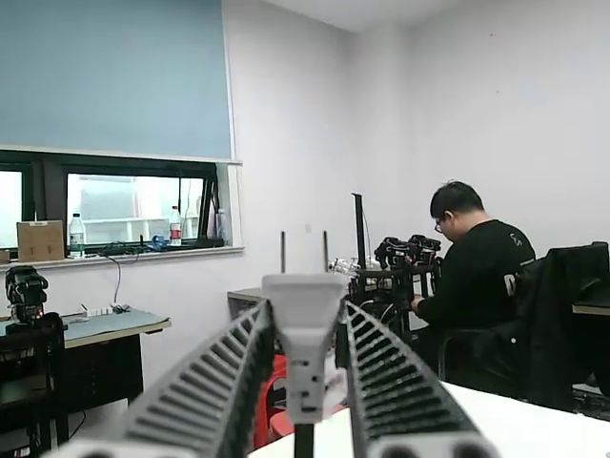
Seen from the camera, the spot at <259, 326> lies at a depth of 115 millimeters.
The spot at <295, 401> is at a depth of 123 millimeters.
The spot at <215, 388> has a depth from the camera of 93 millimeters.
distance from the spot at <305, 397> to the spot at <215, 388> is roughly 37 millimeters
The vector from the spot at <357, 368> to the spot at <438, 394> has a length of 18 millimeters.
The distance of the spot at <259, 326> from the spot at <295, 401> is about 26 millimeters.
Measured from the camera, the spot at <438, 394> is 92 millimeters away.
